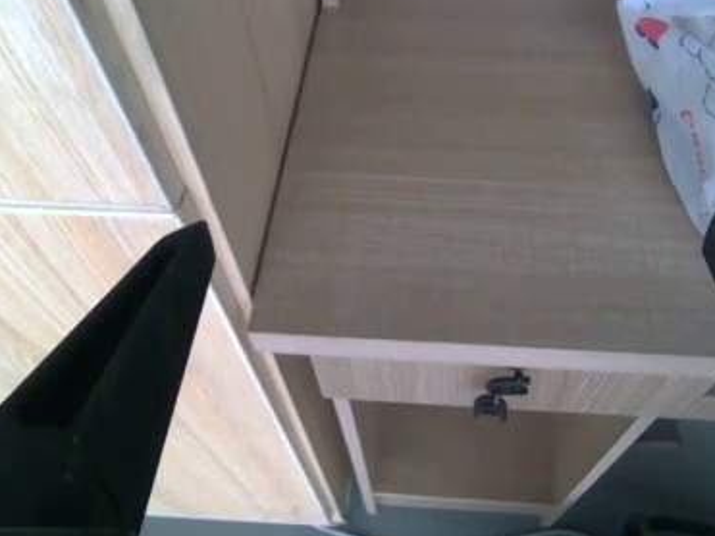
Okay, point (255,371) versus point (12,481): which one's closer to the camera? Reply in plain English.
Point (12,481), it seems.
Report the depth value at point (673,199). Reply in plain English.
Point (673,199) sits about 17.0 inches away.
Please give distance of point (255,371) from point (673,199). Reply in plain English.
About 12.8 inches apart.
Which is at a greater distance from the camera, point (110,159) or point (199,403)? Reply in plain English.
Point (199,403) is the farther one.
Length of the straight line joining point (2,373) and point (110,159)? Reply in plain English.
About 11.5 inches, straight-line.
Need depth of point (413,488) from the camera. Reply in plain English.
It's about 35.3 inches away.
